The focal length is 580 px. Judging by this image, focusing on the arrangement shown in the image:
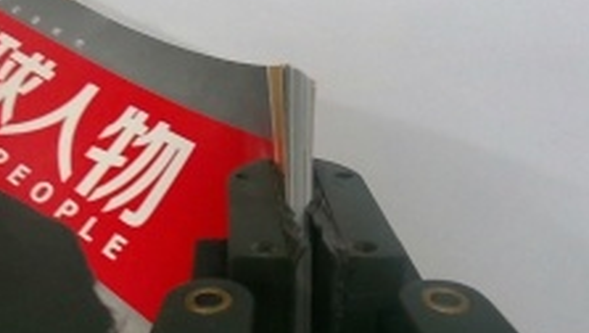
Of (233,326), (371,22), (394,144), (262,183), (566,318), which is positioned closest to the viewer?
(233,326)

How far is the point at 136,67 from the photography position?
0.530 feet

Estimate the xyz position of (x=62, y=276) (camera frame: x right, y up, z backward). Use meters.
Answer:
(-0.053, -0.025, -0.126)

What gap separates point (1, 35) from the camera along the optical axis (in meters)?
0.172

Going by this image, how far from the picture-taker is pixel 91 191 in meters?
0.141

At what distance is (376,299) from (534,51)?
152 millimetres

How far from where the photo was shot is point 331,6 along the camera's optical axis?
0.723 feet

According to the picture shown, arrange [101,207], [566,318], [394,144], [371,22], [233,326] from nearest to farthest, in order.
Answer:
[233,326]
[101,207]
[566,318]
[394,144]
[371,22]

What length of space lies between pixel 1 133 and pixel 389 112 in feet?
0.396

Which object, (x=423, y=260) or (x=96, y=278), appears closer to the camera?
(x=96, y=278)

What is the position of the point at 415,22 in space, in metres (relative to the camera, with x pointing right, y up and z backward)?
(0.043, 0.052, -0.212)

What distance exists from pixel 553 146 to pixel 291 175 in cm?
11.7

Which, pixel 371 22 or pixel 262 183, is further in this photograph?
pixel 371 22

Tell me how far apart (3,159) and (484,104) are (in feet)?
0.486

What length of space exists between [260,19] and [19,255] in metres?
0.129

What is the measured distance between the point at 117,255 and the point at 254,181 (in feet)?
0.137

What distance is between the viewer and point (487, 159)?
7.16 inches

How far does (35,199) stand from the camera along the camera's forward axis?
0.467ft

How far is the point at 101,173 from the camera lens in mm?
147

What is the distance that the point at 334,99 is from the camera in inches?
7.81

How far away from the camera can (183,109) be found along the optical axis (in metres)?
0.151

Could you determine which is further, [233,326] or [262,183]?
[262,183]

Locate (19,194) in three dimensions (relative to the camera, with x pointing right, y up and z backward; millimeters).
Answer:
(-73, -7, -145)
